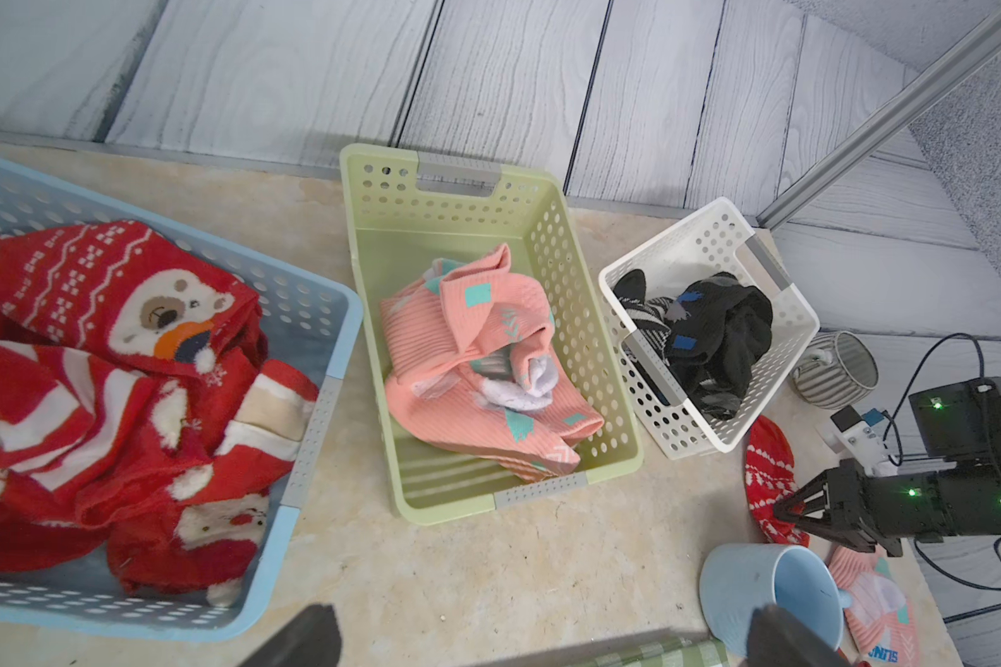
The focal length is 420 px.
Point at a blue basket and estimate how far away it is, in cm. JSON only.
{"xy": [329, 317], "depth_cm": 32.7}
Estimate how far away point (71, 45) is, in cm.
30.2
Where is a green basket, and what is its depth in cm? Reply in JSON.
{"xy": [564, 239], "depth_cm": 42.6}
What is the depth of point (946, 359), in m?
0.606
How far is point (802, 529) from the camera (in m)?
0.455
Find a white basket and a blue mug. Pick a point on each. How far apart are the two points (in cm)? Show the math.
White basket: at (725, 219), depth ≈ 57.6 cm
Blue mug: at (737, 578), depth ≈ 40.1 cm
Gap across the image ≈ 38.4 cm
Depth gap = 57.6 - 40.1 = 17.5 cm
Total distance = √(gap across the image² + depth gap²) = √(38.4² + 17.5²) = 42.2 cm
